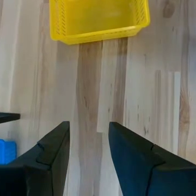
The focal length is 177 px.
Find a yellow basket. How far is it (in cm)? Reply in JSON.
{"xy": [97, 19], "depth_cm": 33.7}
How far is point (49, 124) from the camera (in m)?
0.341
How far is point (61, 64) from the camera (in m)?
0.346
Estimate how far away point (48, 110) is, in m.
0.344
